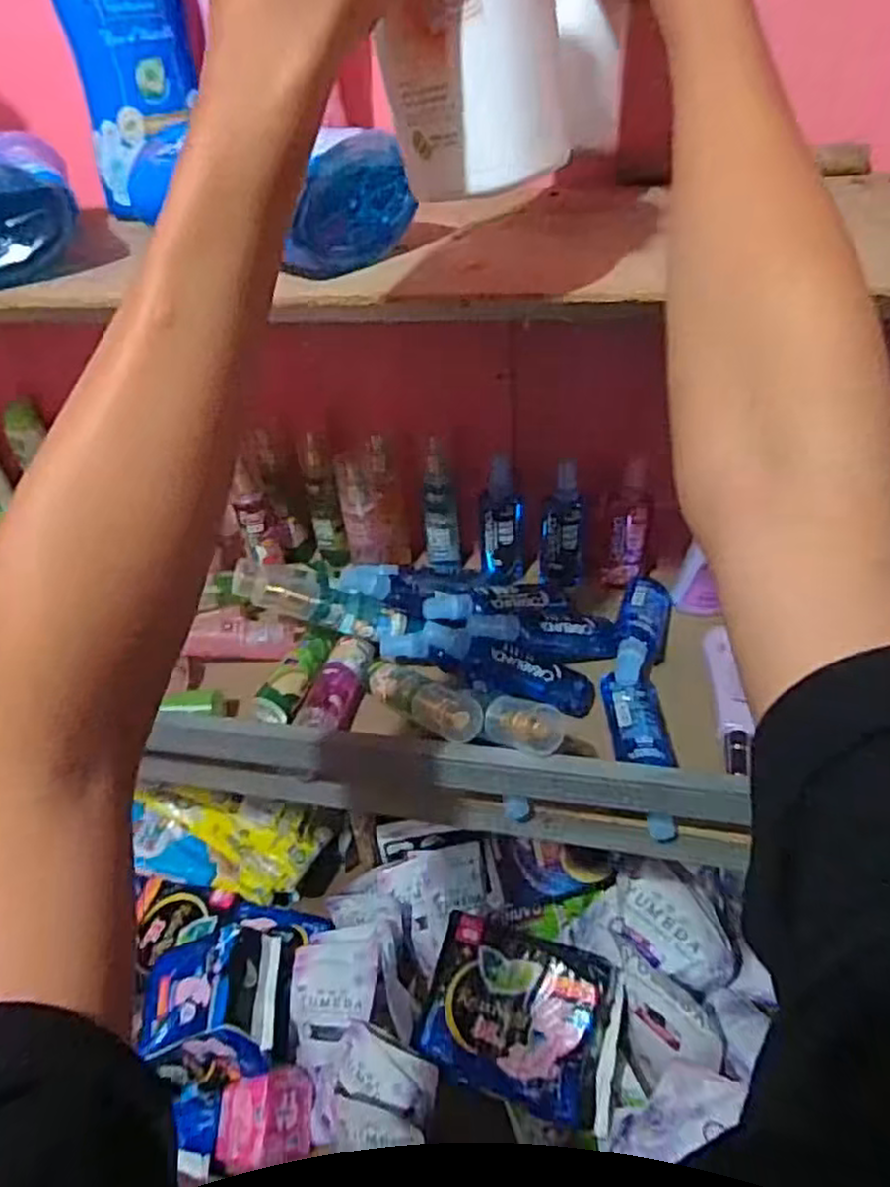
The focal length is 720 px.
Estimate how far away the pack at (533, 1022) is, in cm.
74.7
